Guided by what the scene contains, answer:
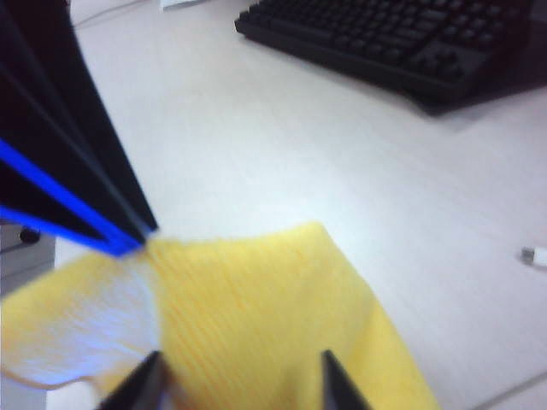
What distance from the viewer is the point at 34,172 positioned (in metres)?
0.068

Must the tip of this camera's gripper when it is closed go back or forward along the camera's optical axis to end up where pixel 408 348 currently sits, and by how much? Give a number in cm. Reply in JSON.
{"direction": "forward", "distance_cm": 14.0}

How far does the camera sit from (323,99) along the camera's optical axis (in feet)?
1.463

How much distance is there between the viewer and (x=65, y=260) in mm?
325

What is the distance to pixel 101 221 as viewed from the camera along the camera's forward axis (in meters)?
0.077

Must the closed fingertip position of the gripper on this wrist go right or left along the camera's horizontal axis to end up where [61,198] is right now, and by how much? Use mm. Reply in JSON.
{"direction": "left", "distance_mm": 32}

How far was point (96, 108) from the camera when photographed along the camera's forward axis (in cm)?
7.6

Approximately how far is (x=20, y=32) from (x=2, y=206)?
0.104 ft

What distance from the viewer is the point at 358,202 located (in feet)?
1.069

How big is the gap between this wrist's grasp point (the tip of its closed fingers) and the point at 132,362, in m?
0.082

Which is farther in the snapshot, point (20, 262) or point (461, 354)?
point (20, 262)

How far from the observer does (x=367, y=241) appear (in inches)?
11.68

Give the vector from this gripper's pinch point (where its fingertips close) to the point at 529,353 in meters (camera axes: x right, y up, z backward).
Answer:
(0.154, -0.049, -0.129)

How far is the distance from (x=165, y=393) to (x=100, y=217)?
0.152 feet

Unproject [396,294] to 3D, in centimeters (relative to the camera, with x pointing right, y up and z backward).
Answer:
(7.9, -6.1, -26.2)

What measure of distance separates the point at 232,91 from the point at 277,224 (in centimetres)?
23.7

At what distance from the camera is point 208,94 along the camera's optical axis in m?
0.493

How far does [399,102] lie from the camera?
0.420m

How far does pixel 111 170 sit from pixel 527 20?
477 millimetres

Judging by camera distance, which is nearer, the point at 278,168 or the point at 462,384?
the point at 462,384

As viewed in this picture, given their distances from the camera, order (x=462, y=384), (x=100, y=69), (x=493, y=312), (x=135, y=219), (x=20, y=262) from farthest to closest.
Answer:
(x=20, y=262)
(x=100, y=69)
(x=493, y=312)
(x=462, y=384)
(x=135, y=219)

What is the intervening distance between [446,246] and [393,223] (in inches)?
1.63

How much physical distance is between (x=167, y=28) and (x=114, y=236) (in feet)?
2.267

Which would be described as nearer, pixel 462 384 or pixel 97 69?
pixel 462 384

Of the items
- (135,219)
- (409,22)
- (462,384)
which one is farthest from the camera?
(409,22)

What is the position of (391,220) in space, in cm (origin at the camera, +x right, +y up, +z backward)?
(8.9, -1.3, -30.7)

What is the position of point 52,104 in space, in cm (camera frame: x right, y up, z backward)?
(-4.1, 1.8, -7.1)
